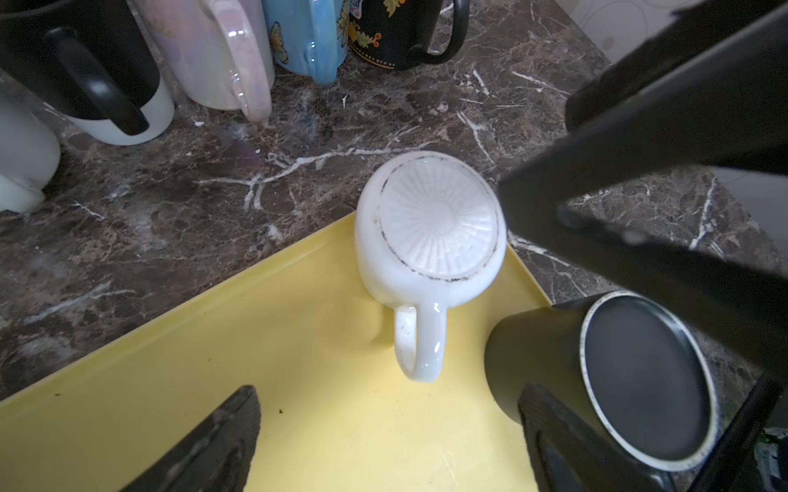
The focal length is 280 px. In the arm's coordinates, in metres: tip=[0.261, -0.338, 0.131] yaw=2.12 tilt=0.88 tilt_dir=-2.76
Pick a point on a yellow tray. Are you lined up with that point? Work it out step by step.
Yellow tray: pixel (288, 330)
Going straight down, the gripper lands at: (356, 387)
Gap right in the picture ≈ -0.052 m
Gap up in the picture ≈ 0.036 m
Picture right, in the arm's axes = (cos(yaw), sin(yaw)) = (cos(2.12), sin(2.12)) = (-0.522, 0.853)
Picture up, in the arm's axes = (-sin(yaw), cos(yaw)) = (-0.853, -0.522)
Move = gap right * picture right + gap up * picture up = -0.052 * (-0.522, 0.853) + 0.036 * (-0.853, -0.522) = (-0.004, -0.063) m
New position = tip + move = (0.261, -0.338) + (-0.004, -0.063) = (0.257, -0.401) m
Length of the move = sqrt((-0.004)^2 + (-0.063)^2) = 0.063 m
Lined up (within 0.02 m)? 0.063 >= 0.02, so no
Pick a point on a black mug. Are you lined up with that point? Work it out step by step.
Black mug: pixel (390, 26)
Going straight down, the gripper lands at: (356, 387)
Gap right in the picture ≈ 0.015 m
Gap up in the picture ≈ 0.303 m
Picture right, in the arm's axes = (cos(yaw), sin(yaw)) = (cos(2.12), sin(2.12)) = (-0.522, 0.853)
Picture up, in the arm's axes = (-sin(yaw), cos(yaw)) = (-0.853, -0.522)
Move = gap right * picture right + gap up * picture up = 0.015 * (-0.522, 0.853) + 0.303 * (-0.853, -0.522) = (-0.266, -0.145) m
New position = tip + move = (0.261, -0.338) + (-0.266, -0.145) = (-0.005, -0.483) m
Length of the move = sqrt((-0.266)^2 + (-0.145)^2) = 0.303 m
Lined up (within 0.02 m)? 0.303 >= 0.02, so no
